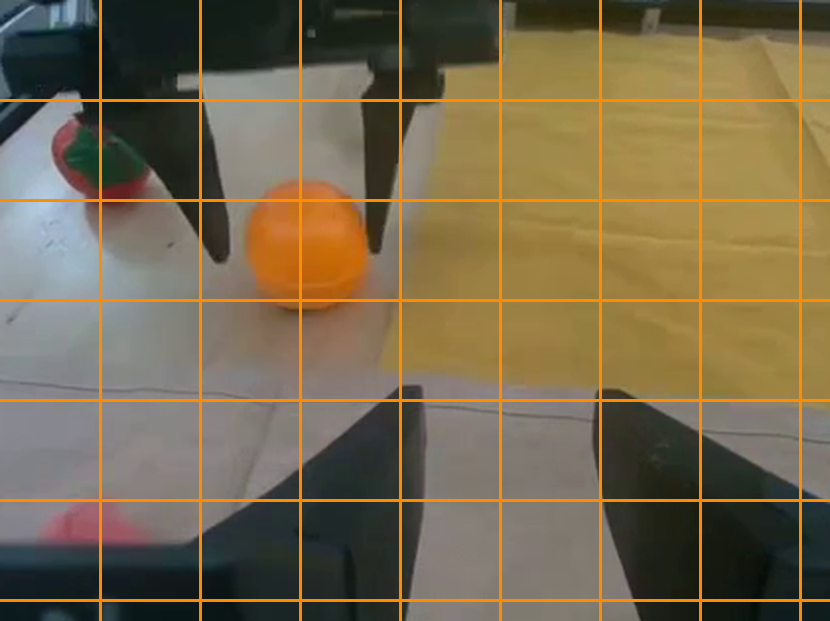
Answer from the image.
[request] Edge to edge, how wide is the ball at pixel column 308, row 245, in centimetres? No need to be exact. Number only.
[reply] 5
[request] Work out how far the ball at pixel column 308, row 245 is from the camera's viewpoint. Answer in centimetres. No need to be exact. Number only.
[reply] 26
